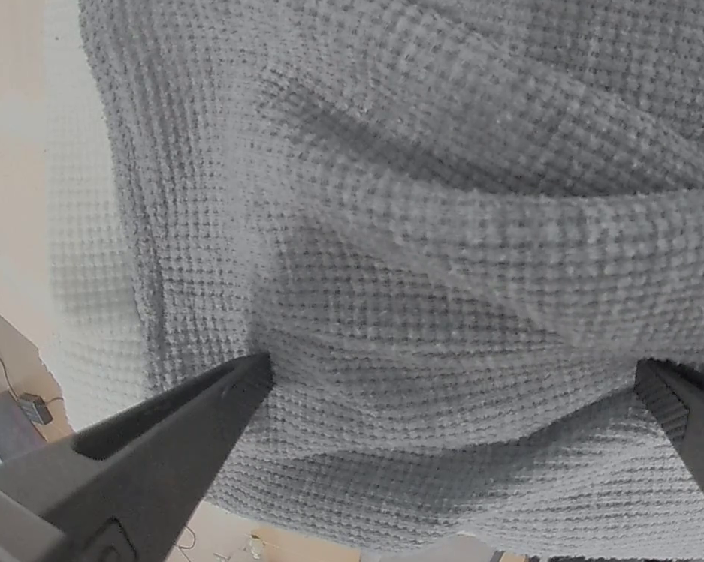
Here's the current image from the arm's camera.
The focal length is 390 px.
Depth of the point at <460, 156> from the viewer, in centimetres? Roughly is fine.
Approx. 7 centimetres.

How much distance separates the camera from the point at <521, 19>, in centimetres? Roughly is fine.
Approx. 5 centimetres.

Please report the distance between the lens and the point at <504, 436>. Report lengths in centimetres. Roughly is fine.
Approx. 9 centimetres.

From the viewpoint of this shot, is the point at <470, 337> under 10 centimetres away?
Yes.

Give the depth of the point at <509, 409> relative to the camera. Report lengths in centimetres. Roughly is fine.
Approx. 9 centimetres.

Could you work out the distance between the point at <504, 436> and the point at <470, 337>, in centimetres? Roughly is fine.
Approx. 3 centimetres.

